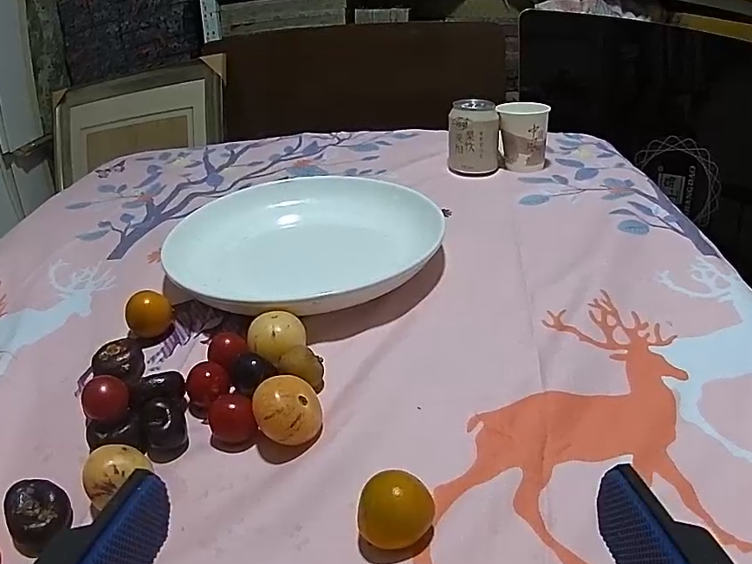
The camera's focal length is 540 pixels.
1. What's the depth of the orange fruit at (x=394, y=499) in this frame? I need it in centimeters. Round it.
24
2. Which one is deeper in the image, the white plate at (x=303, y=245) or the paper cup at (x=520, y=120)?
paper cup
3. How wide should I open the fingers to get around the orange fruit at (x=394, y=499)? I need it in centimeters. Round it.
4
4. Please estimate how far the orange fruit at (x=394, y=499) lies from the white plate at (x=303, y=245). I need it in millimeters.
326
